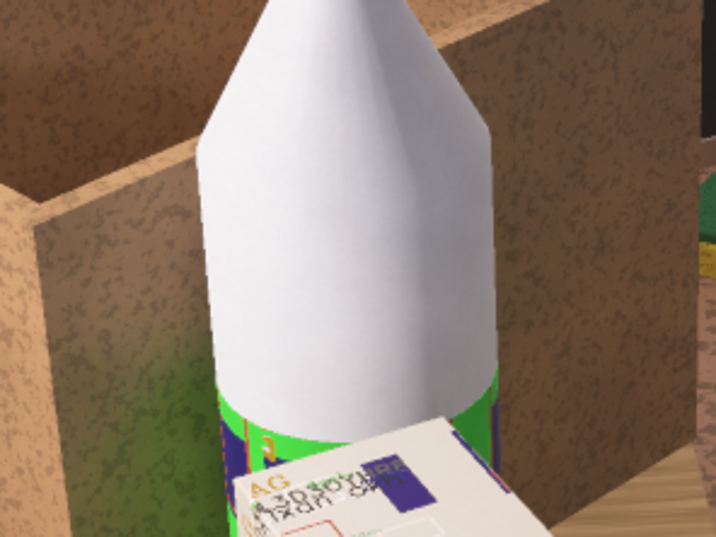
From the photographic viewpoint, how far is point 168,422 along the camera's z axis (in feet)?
2.718

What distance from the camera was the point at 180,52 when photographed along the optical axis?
3.402 feet

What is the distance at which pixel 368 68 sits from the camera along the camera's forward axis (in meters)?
0.732

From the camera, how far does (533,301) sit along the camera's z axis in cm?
93.7

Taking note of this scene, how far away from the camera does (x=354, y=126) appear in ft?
2.400

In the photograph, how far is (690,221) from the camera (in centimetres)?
98.7

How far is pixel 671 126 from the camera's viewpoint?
958mm
